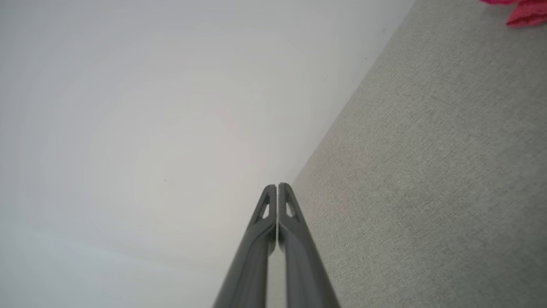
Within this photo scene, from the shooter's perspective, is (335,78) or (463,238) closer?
(463,238)

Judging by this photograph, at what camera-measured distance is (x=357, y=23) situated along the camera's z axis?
1.652 ft

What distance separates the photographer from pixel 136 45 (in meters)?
0.47

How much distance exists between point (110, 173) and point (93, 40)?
343 mm

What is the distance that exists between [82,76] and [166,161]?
272mm

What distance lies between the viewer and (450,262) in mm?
139

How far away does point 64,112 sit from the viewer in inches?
20.05

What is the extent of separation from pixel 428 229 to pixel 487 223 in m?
0.04

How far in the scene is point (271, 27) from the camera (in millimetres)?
497

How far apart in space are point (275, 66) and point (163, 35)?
0.875 feet

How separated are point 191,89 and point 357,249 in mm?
523

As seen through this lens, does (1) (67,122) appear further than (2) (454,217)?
Yes

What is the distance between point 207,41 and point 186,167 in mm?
338

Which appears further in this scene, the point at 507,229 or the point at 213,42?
the point at 213,42

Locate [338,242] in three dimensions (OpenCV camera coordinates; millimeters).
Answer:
(77, 87, 252)

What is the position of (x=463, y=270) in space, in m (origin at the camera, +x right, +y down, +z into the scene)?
(0.122, 0.065, 0.131)

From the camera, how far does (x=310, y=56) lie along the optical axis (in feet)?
1.74

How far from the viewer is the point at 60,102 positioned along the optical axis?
19.60 inches

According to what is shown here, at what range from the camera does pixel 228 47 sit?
506mm

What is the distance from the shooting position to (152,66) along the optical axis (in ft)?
1.64

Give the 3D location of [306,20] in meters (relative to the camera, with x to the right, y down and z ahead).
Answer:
(0.076, -0.352, 0.495)
